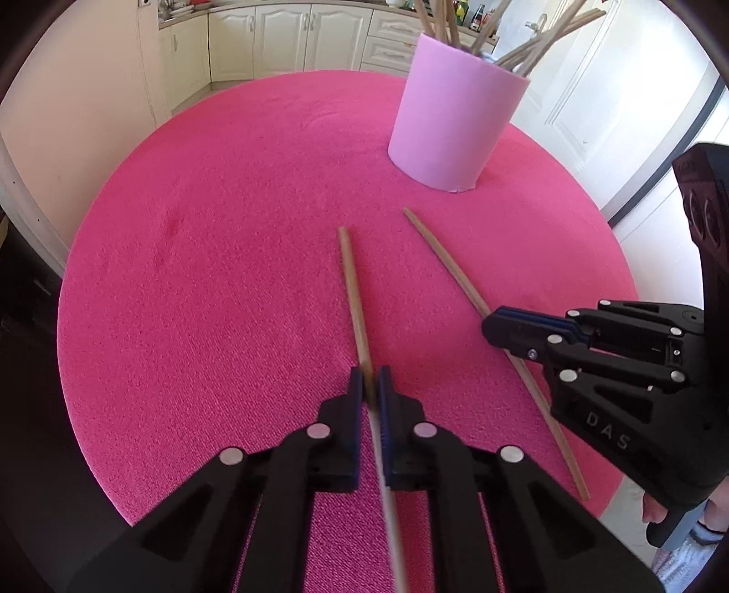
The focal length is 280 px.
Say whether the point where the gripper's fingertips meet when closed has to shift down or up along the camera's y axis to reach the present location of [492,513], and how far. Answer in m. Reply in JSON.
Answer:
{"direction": "down", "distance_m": 0.022}

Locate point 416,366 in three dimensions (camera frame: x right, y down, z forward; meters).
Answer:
(0.024, 0.031, 0.137)

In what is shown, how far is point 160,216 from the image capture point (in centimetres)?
14.4

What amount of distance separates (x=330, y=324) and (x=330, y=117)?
0.685 ft

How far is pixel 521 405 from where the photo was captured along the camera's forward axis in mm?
137

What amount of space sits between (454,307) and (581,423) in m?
0.096

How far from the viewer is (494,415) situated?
0.432 ft

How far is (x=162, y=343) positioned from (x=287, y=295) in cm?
7.3

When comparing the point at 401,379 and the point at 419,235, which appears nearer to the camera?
the point at 401,379

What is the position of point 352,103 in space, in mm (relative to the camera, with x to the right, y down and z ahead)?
(-17, -217, 246)

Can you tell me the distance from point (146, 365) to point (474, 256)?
0.206 metres

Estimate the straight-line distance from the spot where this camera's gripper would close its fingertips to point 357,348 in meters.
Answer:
0.015

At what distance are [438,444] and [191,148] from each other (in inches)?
10.43

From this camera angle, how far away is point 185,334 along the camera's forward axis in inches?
4.69

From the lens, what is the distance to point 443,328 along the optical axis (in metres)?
0.149

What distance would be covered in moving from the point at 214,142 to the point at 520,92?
23.8cm

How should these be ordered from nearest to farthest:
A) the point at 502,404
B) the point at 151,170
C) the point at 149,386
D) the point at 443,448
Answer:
the point at 443,448 < the point at 149,386 < the point at 502,404 < the point at 151,170

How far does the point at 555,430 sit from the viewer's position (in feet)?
0.430

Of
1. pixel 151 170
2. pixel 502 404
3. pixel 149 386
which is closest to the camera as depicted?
pixel 149 386

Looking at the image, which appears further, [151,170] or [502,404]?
[151,170]

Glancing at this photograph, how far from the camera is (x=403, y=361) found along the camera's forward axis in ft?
0.448

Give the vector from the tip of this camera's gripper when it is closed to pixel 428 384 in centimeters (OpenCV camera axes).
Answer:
(3.0, 0.4, 0.3)

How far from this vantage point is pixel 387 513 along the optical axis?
0.102 m

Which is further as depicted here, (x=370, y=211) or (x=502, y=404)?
(x=370, y=211)

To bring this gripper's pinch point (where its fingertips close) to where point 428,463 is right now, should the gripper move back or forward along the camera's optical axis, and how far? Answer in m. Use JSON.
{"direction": "back", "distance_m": 0.063}

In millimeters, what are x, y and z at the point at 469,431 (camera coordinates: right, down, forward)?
(51, 64, 126)

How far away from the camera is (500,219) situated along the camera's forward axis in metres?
0.201
